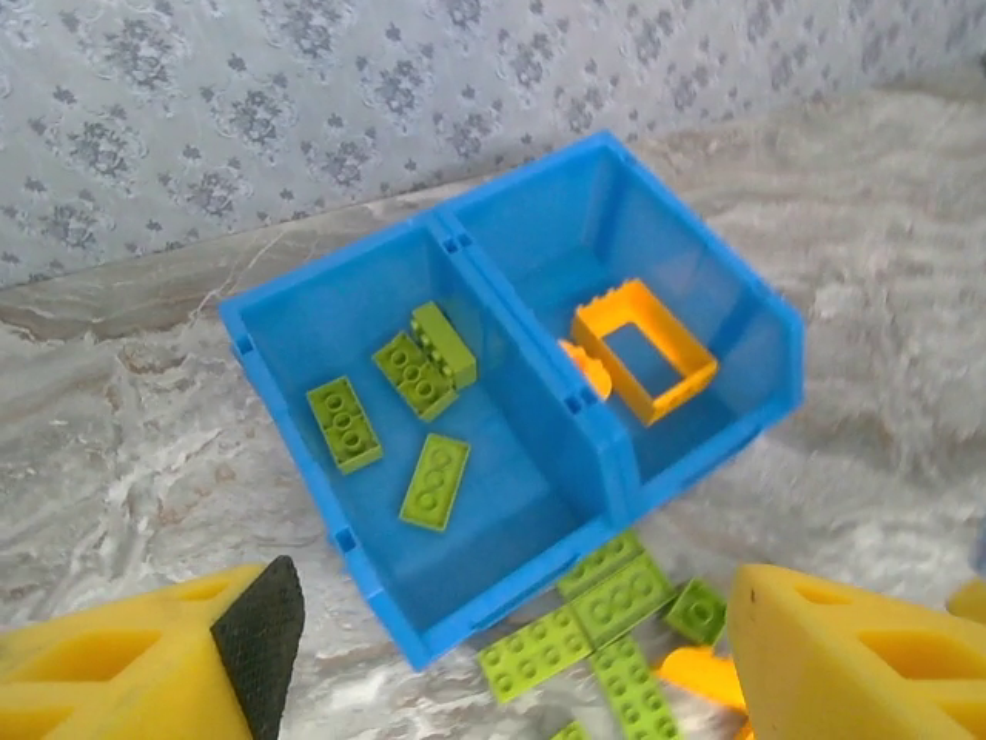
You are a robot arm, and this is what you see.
**Question:** Smaller in real life: the lime green lego at (350, 438) or the blue bin at (566, 469)?
1. the lime green lego
2. the blue bin
**Answer:** 1

**Question:** The lime green brick at (433, 330) stays where it is. Does the blue bin at (566, 469) need to move up or down in the image to get there?
1. up
2. down
**Answer:** 1

**Question:** From the camera's view, to reach the blue bin at (566, 469), which way must the lime green lego at (350, 438) travel horizontally?
1. right
2. left
**Answer:** 1

**Question:** the spot where the lime green lego at (350, 438) is: what camera-relative move (left/right, up/down, forward/back) gets the lime green brick at (433, 330) there?
1. left: 5.6 centimeters, down: 7.8 centimeters, back: 2.7 centimeters
2. left: 5.6 centimeters, up: 7.8 centimeters, back: 2.7 centimeters
3. right: 5.6 centimeters, up: 7.8 centimeters, back: 2.7 centimeters
4. right: 5.6 centimeters, down: 7.8 centimeters, back: 2.7 centimeters
**Answer:** 1

